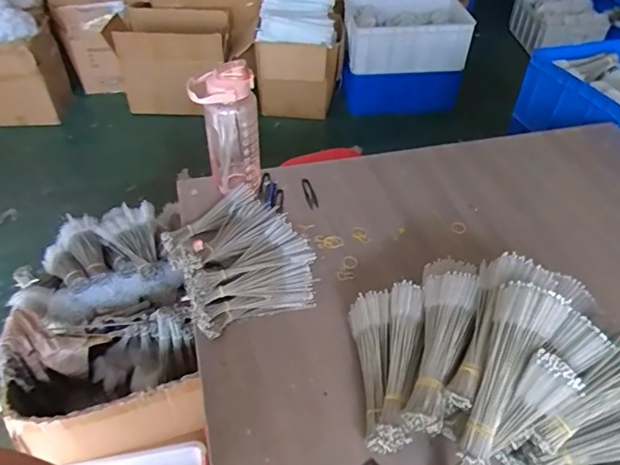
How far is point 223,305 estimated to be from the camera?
2.902 feet

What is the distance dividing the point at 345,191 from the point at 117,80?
1.996 meters

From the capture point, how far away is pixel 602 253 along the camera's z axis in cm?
103.1

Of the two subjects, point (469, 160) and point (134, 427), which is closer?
point (134, 427)

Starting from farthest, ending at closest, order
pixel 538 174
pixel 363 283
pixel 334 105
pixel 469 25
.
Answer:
1. pixel 334 105
2. pixel 469 25
3. pixel 538 174
4. pixel 363 283

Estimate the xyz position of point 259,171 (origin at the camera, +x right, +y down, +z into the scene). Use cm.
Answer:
(-11.9, -14.3, 118.8)

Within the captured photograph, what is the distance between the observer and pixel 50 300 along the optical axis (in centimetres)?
129.0

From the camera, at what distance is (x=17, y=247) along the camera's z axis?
1.865 metres

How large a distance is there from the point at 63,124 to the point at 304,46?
130.6 cm

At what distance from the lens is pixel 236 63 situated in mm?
1001

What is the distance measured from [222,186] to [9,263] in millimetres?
1114

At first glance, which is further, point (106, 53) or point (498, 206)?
point (106, 53)

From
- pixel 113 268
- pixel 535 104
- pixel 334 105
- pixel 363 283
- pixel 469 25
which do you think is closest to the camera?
pixel 363 283

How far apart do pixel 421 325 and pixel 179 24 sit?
7.845 ft

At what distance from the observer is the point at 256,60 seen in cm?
251.2

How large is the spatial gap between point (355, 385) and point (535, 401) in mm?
277

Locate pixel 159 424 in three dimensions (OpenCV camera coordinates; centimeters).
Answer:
(-33.5, 42.9, 112.4)

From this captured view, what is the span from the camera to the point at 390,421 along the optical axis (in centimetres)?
69.3

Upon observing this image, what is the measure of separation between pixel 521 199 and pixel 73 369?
1.119 metres

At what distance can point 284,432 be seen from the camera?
0.759m

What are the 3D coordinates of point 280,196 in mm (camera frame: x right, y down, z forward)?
(-69, -84, 1168)

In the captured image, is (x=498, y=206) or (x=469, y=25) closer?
(x=498, y=206)

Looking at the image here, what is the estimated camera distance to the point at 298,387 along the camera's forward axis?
2.654 feet
